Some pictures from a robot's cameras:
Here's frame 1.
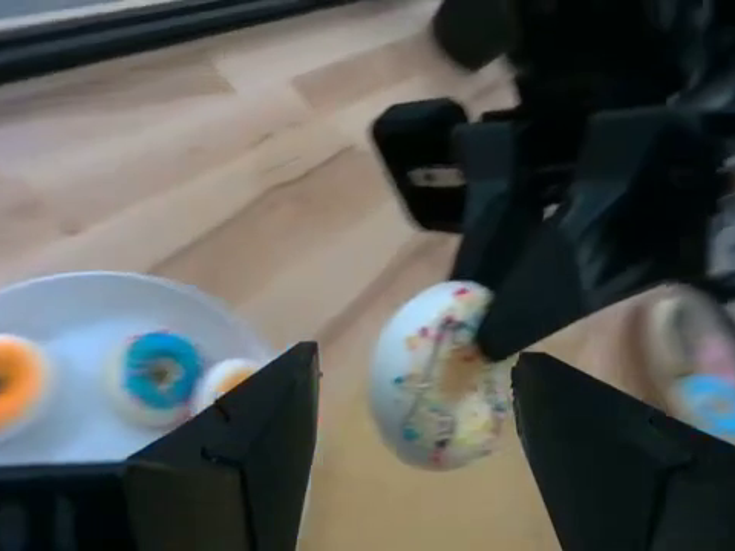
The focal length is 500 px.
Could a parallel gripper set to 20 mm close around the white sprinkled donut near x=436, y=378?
No
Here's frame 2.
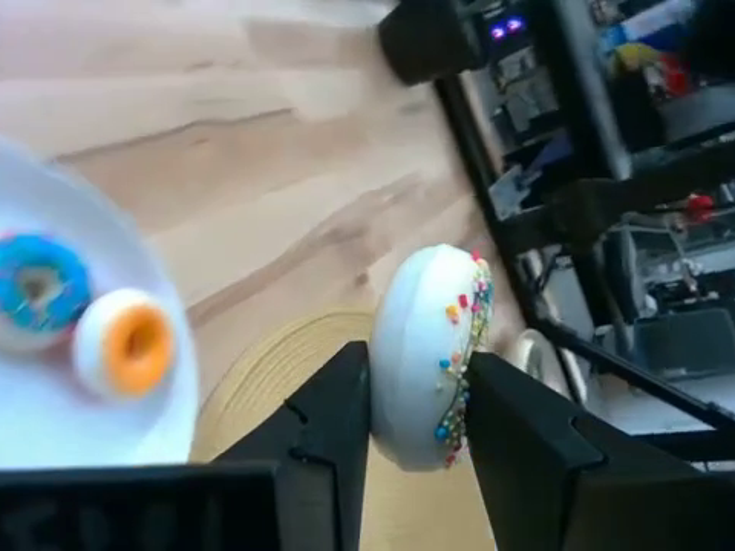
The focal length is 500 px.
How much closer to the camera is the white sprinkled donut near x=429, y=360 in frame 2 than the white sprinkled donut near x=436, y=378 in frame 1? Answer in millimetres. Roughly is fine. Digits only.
27
